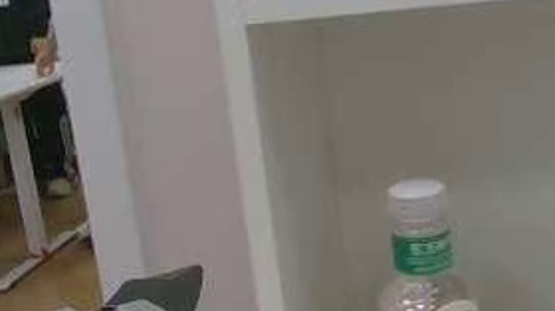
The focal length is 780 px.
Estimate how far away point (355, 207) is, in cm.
76.4
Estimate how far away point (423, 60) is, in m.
0.72
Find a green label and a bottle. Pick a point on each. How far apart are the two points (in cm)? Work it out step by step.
Green label: pixel (419, 254), depth ~ 52.6 cm
Bottle: pixel (429, 310), depth ~ 52.4 cm
Difference across the image ~ 3.7 cm
Depth difference = 52.6 - 52.4 = 0.2 cm
Straight-line distance = sqrt(difference across the image**2 + depth difference**2) = sqrt(3.7**2 + 0.2**2) = 3.7 cm
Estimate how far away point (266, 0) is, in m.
0.49
